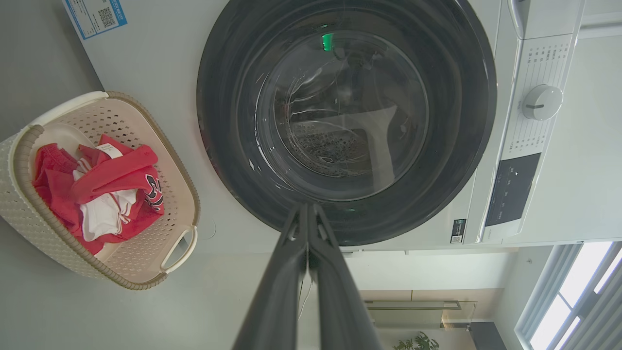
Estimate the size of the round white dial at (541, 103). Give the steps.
Actual size ≈ 5.8 cm
Edge pixels: (537, 119), (548, 85)
Apparent size = sqrt((548 - 537)^2 + (119 - 85)^2) = 36 px
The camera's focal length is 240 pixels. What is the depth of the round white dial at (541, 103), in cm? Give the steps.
Depth = focal length * actual size / apparent size = 240 * 5.8 / 36 = 38.7 cm
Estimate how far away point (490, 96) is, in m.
0.345
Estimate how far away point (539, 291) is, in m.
2.471
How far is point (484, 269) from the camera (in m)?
2.867
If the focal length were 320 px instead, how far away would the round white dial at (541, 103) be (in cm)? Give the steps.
Depth = focal length * actual size / apparent size = 320 * 5.8 / 36 = 51.6 cm
